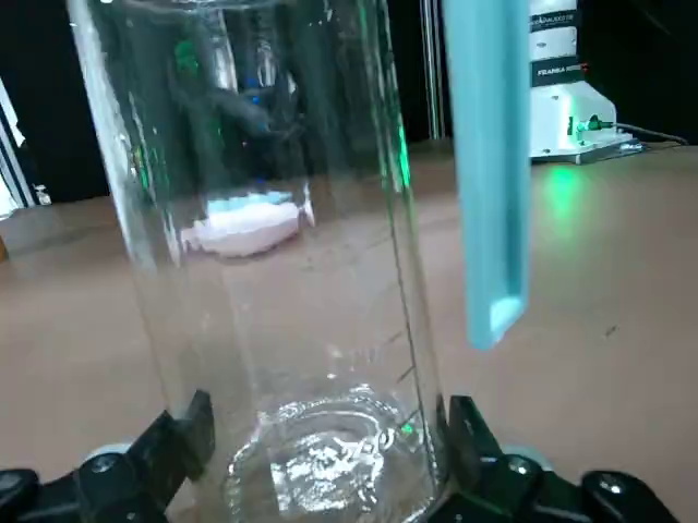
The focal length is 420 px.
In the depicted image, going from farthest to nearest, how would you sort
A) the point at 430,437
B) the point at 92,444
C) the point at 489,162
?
the point at 92,444 → the point at 430,437 → the point at 489,162

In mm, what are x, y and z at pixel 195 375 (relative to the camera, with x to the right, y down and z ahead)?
(-42, 30, 115)

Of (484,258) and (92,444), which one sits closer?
(484,258)

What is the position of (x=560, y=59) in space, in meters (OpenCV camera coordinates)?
(0.305, -0.304, 0.612)

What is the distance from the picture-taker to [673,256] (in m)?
0.276

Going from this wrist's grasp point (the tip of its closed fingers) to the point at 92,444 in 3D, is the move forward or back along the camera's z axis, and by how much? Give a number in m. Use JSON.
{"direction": "forward", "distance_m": 0.022}

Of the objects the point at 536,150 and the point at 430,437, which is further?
the point at 536,150

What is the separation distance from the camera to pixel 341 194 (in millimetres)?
114

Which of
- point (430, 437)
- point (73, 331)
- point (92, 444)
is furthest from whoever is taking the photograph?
point (73, 331)

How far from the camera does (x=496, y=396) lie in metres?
0.173

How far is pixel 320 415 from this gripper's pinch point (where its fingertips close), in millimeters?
33

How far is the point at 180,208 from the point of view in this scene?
0.106m

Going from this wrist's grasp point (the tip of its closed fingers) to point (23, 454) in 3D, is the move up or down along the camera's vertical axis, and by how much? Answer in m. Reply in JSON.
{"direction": "down", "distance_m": 0.029}

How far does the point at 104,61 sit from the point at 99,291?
32.5 cm

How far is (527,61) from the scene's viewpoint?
98mm

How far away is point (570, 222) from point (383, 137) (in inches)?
12.52

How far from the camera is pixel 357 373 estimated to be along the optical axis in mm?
126

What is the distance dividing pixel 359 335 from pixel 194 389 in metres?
0.048

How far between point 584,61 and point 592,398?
650mm

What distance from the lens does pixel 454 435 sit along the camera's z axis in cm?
13.0

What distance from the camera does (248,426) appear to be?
119 millimetres

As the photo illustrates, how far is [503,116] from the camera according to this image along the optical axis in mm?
96

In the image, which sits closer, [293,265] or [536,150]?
[293,265]

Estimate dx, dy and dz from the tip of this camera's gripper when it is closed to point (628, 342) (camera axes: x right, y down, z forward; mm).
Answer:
(137, -16, 38)

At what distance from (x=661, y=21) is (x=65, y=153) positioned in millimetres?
1270

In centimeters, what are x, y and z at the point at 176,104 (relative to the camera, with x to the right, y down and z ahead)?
(-4.1, -3.9, 9.9)

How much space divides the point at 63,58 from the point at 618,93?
119.4cm
